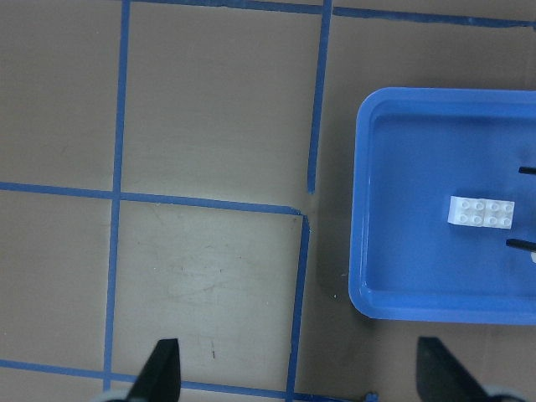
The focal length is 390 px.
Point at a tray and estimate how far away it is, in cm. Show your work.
Position in the image: (372, 297)
Edges: (441, 321), (449, 89)
Size in the image = √((449 - 441)² + (321 - 89)²) = 232 px
Actual size ≈ 26.3 cm
Depth = focal length × actual size / size in the image = 390 × 26.3 / 232 = 44.2 cm
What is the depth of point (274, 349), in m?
0.49
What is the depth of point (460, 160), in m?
0.46
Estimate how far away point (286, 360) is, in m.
0.49
